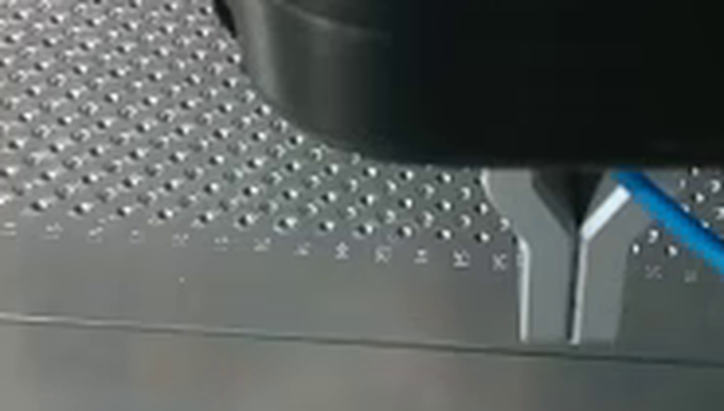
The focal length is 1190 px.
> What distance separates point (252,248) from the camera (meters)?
0.597 meters
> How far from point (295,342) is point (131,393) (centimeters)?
7.7 centimeters
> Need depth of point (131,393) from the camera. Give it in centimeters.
53.8 centimeters
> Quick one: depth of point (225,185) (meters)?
0.624 meters
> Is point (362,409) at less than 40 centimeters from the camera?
nope
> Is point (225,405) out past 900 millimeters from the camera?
nope
